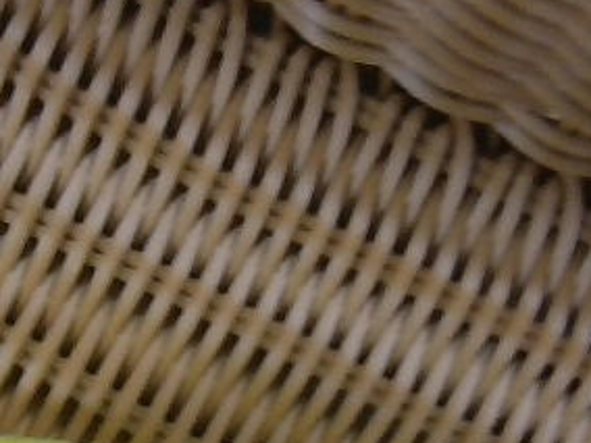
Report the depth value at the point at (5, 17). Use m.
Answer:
about 0.181 m
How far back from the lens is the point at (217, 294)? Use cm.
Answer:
about 17.9 cm
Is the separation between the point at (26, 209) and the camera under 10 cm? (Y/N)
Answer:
N
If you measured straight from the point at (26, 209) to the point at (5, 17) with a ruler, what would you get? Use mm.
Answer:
about 34 mm
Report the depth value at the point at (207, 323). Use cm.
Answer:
about 18.1 cm
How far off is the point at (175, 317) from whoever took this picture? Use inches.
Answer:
about 7.1 in
